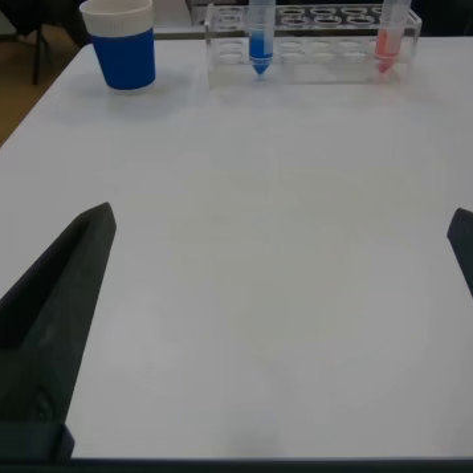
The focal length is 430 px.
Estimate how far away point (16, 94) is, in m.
2.162
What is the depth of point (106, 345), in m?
0.256
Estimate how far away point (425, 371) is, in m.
0.239
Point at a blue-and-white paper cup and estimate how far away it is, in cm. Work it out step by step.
Location: (123, 72)
Endpoints: (94, 46), (152, 44)
Span in pixels = sqrt((152 - 94)^2 + (46 - 44)^2) = 58 px
Real span ≈ 6.2 cm
Depth = focal length * real span / span in pixels = 430 * 6.2 / 58 = 46.0 cm
